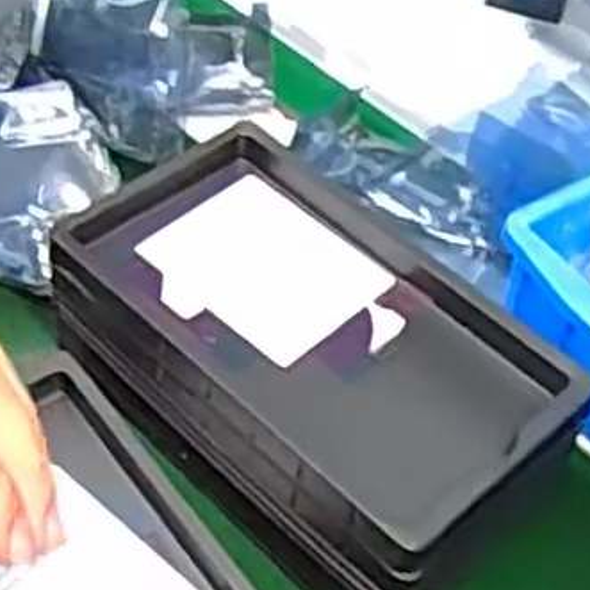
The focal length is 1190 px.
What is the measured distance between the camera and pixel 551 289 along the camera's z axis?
15.33 inches

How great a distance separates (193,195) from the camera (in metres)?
0.42

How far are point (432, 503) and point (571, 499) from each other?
98mm

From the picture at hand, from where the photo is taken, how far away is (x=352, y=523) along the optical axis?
0.33m

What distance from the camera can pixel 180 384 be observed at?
367mm

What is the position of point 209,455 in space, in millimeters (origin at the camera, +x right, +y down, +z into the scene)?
(-27, 50, 375)

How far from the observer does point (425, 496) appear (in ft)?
1.08

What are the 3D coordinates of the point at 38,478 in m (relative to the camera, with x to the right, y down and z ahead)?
(-0.058, 0.042, 0.272)

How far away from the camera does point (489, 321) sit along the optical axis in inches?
15.24

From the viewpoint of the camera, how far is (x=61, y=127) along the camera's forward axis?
1.581 feet

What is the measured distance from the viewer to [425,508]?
0.33m

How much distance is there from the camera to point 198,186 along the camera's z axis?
41.8 centimetres

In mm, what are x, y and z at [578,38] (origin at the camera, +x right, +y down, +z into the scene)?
(133, -121, 559)
